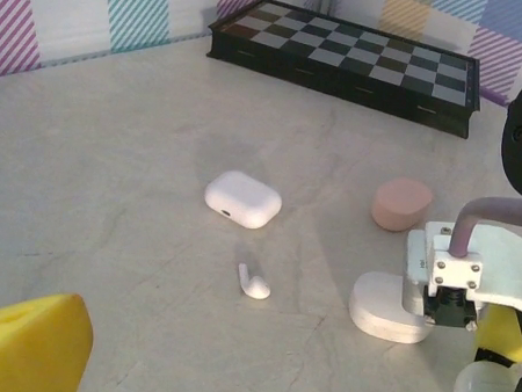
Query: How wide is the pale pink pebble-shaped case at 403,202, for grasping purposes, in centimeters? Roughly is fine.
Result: 5
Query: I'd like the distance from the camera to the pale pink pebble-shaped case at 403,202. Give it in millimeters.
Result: 390
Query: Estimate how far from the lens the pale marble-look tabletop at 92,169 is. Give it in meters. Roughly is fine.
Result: 0.39
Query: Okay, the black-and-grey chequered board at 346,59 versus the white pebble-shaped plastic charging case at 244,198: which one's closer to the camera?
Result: white pebble-shaped plastic charging case
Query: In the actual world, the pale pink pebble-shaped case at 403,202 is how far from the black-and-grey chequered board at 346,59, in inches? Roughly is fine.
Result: 10
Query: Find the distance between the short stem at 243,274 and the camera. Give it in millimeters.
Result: 319
